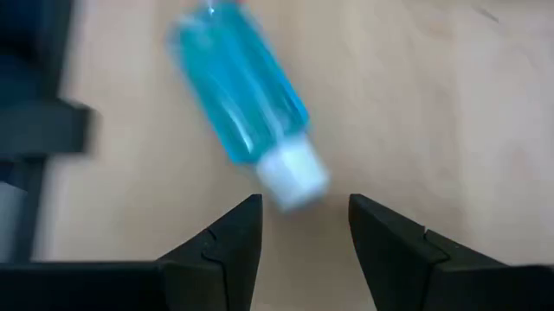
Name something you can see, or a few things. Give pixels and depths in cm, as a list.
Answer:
- white cap (294, 173): 10.3 cm

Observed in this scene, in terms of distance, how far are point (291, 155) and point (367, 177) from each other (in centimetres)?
3.8

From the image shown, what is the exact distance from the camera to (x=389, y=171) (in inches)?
4.65

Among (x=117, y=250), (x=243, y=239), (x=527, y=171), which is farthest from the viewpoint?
(x=117, y=250)

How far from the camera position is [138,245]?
0.13 meters

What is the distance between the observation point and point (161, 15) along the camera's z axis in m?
0.15

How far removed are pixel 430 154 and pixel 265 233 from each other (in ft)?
0.26

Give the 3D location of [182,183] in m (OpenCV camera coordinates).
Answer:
(-0.046, 0.012, 0.133)

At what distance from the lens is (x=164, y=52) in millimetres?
148

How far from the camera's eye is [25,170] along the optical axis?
5.83 inches

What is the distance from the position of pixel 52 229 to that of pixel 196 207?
0.08m

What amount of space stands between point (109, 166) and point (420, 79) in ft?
0.51

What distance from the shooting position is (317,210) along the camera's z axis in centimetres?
12.0

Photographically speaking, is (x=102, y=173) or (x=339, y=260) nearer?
(x=339, y=260)

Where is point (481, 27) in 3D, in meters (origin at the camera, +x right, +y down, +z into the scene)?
(0.090, -0.057, 0.122)

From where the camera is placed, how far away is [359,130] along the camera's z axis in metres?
0.12

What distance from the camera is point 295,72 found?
0.437ft

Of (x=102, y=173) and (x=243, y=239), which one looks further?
(x=102, y=173)
